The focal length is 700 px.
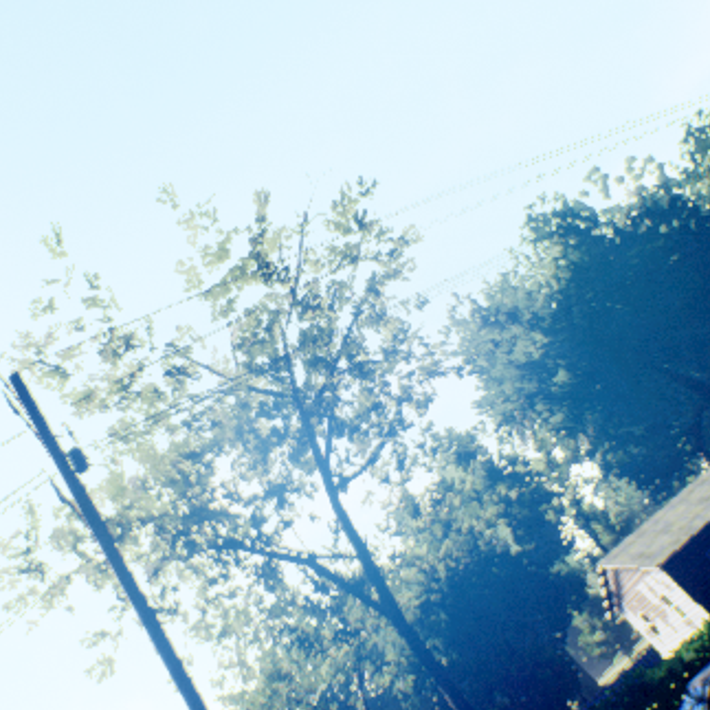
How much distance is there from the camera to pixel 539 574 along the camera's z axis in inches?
2346

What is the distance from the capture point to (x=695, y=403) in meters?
71.5

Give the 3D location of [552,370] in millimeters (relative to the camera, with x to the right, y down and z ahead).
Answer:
(16876, 1505, 61365)

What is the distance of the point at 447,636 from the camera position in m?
55.6

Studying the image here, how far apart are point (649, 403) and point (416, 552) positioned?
82.6 feet

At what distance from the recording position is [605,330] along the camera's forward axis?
209 feet

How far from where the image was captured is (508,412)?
63.0m

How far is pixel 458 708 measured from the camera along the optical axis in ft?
75.3

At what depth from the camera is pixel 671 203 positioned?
6460 centimetres

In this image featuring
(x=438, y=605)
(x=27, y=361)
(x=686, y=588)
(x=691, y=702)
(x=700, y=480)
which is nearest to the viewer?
(x=691, y=702)

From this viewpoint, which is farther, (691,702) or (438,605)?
(438,605)

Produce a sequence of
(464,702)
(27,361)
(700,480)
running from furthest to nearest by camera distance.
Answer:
(700,480), (464,702), (27,361)

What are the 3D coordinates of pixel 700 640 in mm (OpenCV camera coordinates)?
(9772, 8196, 20201)

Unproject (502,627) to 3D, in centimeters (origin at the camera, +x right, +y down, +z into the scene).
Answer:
(1245, 2349, 6003)

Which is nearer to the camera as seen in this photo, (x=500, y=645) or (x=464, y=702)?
(x=464, y=702)

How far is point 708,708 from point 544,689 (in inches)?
1822

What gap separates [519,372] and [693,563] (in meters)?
31.3

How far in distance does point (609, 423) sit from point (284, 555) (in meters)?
54.0

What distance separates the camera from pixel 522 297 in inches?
2809

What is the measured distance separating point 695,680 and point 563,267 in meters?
54.6

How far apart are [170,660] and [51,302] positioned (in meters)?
15.3

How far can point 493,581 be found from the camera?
5931cm
